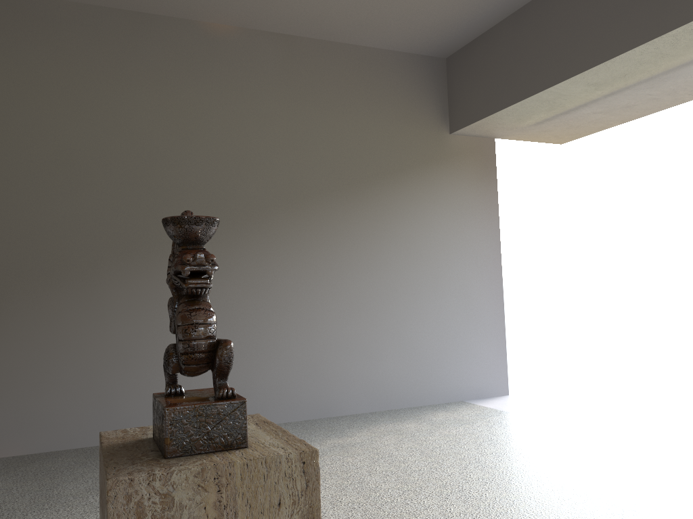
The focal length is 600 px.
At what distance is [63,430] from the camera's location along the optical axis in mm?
3869

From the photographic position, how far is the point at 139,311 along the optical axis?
13.5ft

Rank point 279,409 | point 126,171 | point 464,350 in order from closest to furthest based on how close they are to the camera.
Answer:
point 126,171 < point 279,409 < point 464,350

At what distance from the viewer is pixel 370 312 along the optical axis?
4.82m

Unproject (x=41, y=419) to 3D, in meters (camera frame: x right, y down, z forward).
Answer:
(-1.94, 1.06, 3.82)

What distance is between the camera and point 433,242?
512cm

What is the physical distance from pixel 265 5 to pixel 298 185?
1314 mm

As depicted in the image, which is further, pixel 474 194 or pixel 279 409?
pixel 474 194

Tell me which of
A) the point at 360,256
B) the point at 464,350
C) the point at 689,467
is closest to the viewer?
the point at 689,467

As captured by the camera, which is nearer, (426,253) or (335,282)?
(335,282)

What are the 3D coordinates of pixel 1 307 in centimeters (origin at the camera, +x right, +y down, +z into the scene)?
(-217, 34, 379)

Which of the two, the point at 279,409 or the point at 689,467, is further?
the point at 279,409

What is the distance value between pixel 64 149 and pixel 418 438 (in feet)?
9.87

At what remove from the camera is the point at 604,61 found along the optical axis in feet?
12.2

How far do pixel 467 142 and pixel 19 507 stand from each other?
13.9ft

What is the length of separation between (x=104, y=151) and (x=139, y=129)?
0.28 meters

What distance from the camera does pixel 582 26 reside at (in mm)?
3878

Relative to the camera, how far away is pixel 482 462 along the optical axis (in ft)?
10.6

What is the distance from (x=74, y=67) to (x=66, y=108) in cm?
29

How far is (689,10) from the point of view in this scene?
319 centimetres

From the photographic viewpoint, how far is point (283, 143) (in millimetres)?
4639

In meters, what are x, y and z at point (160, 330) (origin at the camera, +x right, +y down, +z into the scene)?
(-1.29, 0.53, 4.16)

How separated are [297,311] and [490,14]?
105 inches
